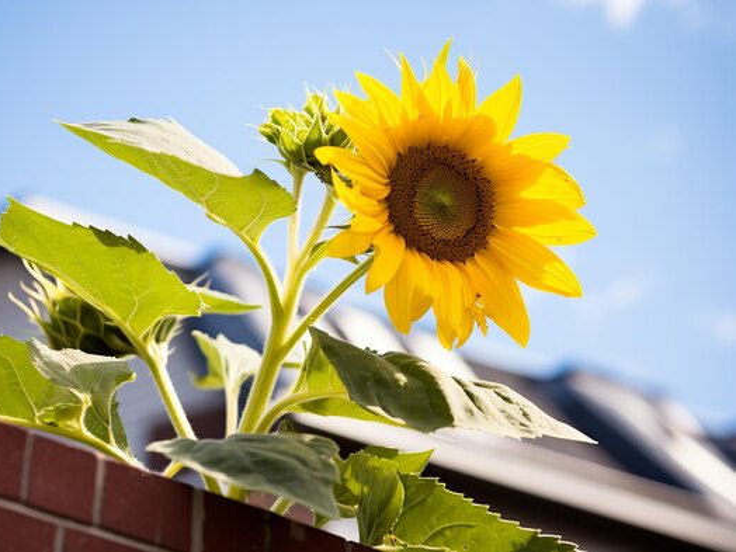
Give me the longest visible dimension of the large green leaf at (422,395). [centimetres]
I'd guess 16.3 centimetres.
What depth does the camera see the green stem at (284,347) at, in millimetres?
Somewhere near 1223 millimetres.
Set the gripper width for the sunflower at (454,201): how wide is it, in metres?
0.194 metres wide.
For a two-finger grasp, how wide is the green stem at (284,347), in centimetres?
1.6 centimetres
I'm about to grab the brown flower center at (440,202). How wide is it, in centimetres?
The brown flower center at (440,202): about 7.8 centimetres.
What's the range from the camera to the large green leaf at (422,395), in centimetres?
Roughly 113.4 centimetres.
